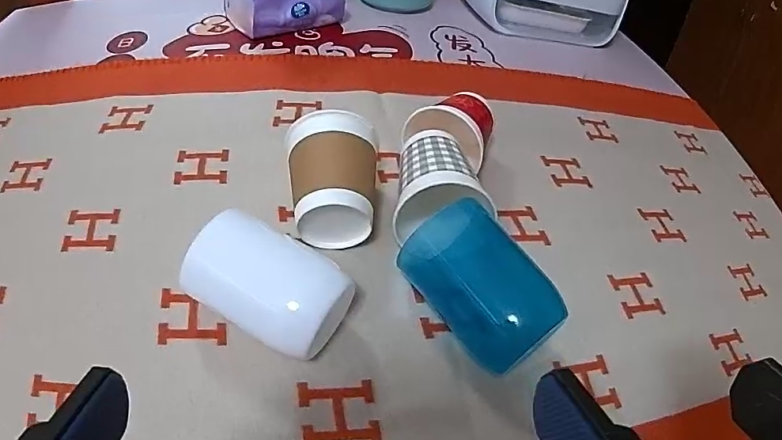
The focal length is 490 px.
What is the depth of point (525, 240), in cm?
37.5
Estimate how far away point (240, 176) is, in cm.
40.5
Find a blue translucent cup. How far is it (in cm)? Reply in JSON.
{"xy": [470, 272], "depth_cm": 28.5}
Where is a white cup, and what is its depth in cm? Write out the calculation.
Pixel: (268, 283)
Edges: (239, 327), (292, 238)
Size in the image = sqrt((292 - 239)**2 + (327 - 238)**2) = 104 px
Actual size ~ 6.1 cm
Distance from the camera = focal length * actual size / size in the image = 490 * 6.1 / 104 = 28.7 cm
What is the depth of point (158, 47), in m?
0.56
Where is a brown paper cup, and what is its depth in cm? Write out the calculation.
Pixel: (329, 143)
Edges: (331, 110), (331, 248)
Size in the image = 248 - 110 = 138 px
Actual size ~ 10.2 cm
Distance from the camera = focal length * actual size / size in the image = 490 * 10.2 / 138 = 36.2 cm
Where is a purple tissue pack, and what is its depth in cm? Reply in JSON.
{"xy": [285, 1], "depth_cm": 56.0}
